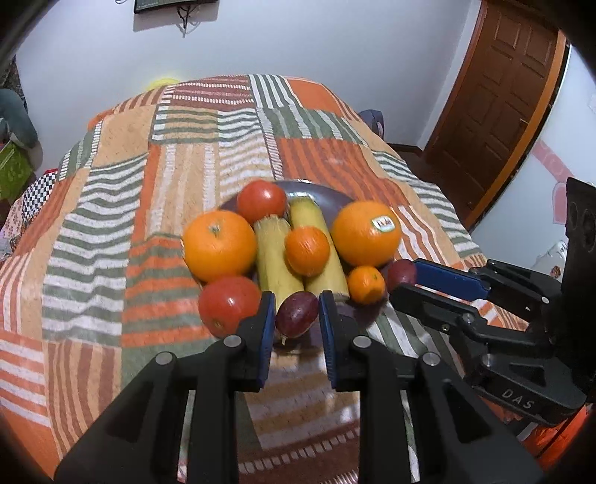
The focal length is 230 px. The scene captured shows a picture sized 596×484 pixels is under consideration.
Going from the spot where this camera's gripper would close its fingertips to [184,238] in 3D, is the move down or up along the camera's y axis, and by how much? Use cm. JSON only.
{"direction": "up", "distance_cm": 3.7}

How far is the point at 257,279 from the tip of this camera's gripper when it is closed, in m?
0.064

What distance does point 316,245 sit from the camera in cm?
16.5

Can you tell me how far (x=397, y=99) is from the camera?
140.1 cm

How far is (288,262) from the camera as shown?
0.182 metres

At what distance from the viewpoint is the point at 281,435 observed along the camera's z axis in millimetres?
120

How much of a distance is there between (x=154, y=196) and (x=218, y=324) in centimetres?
20.2

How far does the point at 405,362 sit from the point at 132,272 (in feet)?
0.789

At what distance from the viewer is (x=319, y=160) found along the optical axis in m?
0.348

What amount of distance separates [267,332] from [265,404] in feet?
0.314

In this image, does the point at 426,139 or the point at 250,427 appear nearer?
the point at 250,427

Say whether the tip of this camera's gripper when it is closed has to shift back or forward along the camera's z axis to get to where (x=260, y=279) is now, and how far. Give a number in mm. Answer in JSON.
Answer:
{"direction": "forward", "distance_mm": 46}

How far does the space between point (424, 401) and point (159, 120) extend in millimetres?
462

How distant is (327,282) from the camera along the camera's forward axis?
7.13 inches

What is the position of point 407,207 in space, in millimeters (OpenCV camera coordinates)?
(159, -47, 305)

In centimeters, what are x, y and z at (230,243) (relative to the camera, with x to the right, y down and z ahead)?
(-5.2, 0.2, 16.8)

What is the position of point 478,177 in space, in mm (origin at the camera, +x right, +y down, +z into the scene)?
(1448, -508, 1371)

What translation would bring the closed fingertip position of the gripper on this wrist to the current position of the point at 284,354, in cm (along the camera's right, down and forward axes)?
(-1.1, 5.7, 3.6)

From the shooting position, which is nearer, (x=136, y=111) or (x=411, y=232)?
(x=411, y=232)

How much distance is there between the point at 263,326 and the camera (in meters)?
0.090

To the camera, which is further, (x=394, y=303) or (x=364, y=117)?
(x=364, y=117)

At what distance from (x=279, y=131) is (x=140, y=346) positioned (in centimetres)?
36.6

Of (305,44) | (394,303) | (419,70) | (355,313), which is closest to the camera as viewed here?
(394,303)

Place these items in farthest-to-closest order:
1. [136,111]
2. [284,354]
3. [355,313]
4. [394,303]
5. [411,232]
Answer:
[136,111], [411,232], [355,313], [284,354], [394,303]

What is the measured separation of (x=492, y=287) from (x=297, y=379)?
0.524ft

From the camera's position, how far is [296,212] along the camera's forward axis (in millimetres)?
225

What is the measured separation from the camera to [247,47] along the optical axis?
32.47 inches
